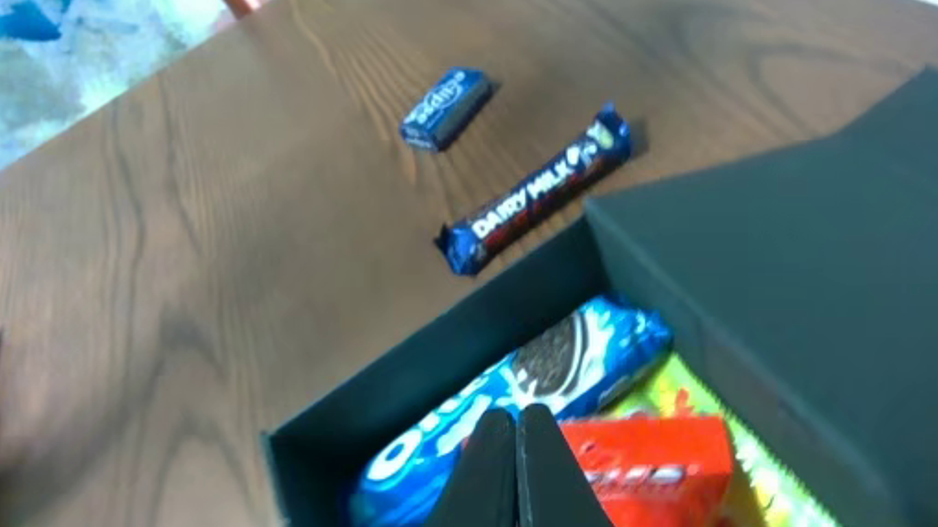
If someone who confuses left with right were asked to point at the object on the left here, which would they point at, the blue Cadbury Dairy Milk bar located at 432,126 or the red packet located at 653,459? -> the red packet
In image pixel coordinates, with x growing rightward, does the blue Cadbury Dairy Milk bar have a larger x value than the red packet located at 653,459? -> no
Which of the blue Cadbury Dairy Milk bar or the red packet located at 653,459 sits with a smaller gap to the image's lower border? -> the red packet
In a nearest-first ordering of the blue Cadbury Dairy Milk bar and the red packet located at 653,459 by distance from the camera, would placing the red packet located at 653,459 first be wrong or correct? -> correct
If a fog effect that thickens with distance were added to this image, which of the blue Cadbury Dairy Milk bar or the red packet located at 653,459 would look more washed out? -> the blue Cadbury Dairy Milk bar
